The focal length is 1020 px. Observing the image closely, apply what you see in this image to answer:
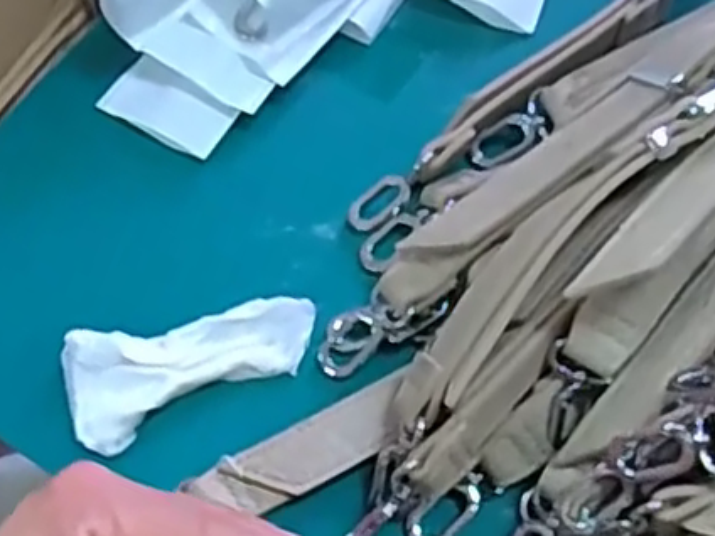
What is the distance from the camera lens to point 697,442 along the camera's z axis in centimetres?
31.8

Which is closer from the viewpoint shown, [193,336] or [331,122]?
[193,336]

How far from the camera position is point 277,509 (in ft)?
1.205

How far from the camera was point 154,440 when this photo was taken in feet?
1.262

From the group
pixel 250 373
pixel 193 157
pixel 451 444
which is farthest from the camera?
pixel 193 157

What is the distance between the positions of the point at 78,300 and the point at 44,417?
49mm

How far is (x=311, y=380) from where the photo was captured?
1.313 feet

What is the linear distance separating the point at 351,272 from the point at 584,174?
10.7 centimetres

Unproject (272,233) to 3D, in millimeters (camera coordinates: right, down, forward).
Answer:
(-36, -15, 427)

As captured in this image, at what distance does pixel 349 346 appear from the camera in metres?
0.397

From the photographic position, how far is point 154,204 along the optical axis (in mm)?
430

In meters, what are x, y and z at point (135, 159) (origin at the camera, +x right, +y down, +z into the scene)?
(-0.097, -0.048, 0.440)

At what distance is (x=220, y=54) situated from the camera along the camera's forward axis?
0.453m

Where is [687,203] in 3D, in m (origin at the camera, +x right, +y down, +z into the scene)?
(0.111, -0.022, 0.346)

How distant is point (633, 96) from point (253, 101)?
0.162 m

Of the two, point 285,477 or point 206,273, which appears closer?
point 285,477

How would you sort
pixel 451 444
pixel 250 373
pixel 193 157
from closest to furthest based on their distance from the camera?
pixel 451 444
pixel 250 373
pixel 193 157

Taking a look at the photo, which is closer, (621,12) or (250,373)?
(250,373)

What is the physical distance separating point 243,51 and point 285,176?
61 millimetres

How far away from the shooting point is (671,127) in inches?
14.09

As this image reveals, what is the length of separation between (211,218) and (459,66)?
13.8cm

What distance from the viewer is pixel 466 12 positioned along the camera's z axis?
484 mm

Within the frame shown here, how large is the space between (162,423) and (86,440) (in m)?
0.029
